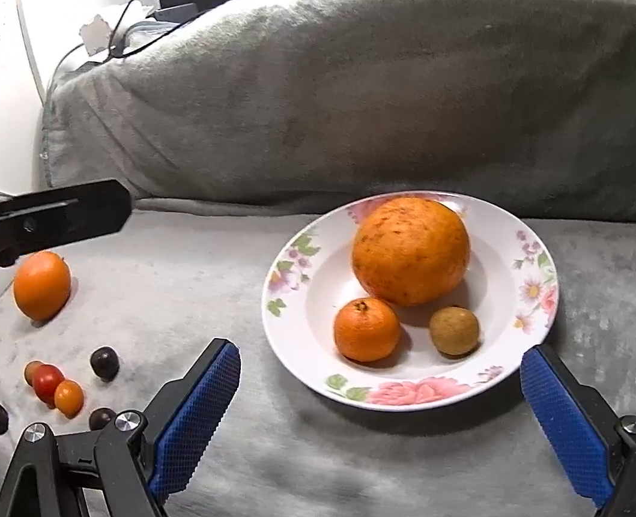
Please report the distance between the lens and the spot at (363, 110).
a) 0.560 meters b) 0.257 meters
b
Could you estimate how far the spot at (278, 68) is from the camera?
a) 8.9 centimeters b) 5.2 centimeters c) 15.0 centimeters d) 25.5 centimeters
d
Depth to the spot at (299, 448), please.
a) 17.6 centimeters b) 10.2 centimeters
a
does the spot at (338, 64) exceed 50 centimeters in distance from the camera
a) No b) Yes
a
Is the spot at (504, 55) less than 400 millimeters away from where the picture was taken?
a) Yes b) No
a
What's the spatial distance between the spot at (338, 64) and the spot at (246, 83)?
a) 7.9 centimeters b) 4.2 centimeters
a
